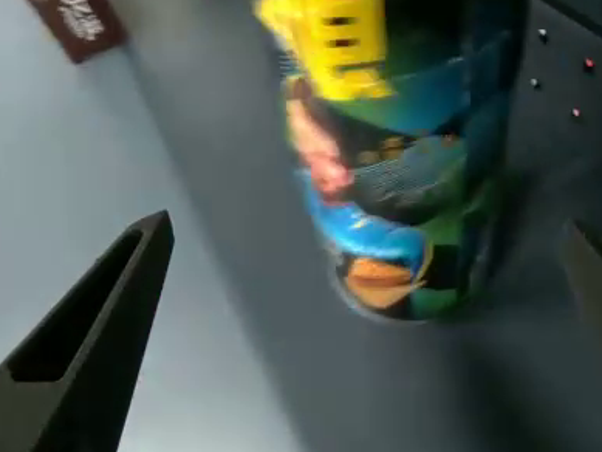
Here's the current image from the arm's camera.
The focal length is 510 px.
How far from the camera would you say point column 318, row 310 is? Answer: 22.9 cm
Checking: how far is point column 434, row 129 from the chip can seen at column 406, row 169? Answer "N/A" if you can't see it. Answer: 1.4 cm
